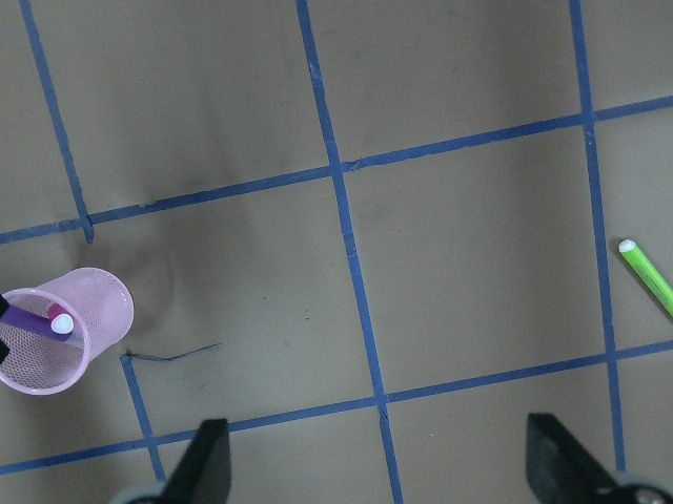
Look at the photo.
please estimate depth for pixel column 322, row 335
Report lengths in inches. Leave out the unit. Answer: 19.3
please estimate depth for pixel column 194, row 348
Report lengths in inches. Leave out the unit. Answer: 19.4
What distance separates pixel column 530, row 336 from the camera, in inches? Leave out the unit. Answer: 19.3
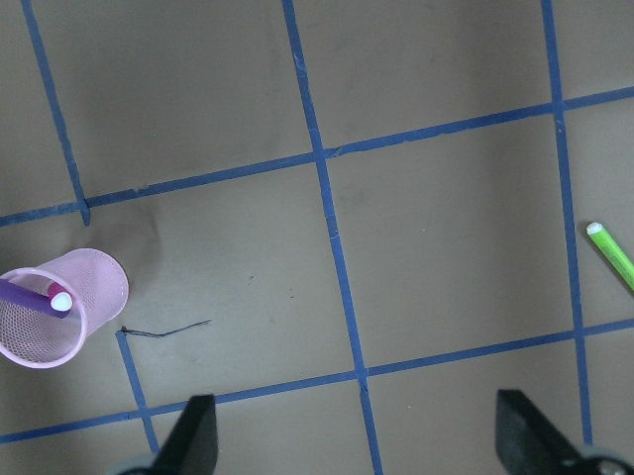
please estimate depth for pixel column 485, row 324
Report lengths in inches. Leave out the unit. Answer: 19.3
please estimate depth for pixel column 58, row 183
Report lengths in inches. Leave out the unit. Answer: 18.3
What distance separates pixel column 184, row 239 from the camera, in inches? Leave out the unit. Answer: 18.7
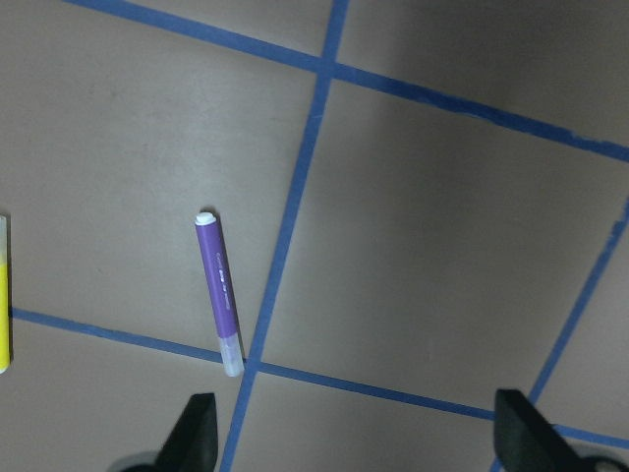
please estimate depth for pixel column 209, row 382
Report lengths in inches. Leave out the unit. Answer: 15.1
please estimate depth for pixel column 93, row 222
Report lengths in inches. Leave out the unit. Answer: 13.1
What distance separates pixel column 196, row 92 from the camera, in inches? Leave out the unit. Answer: 11.9
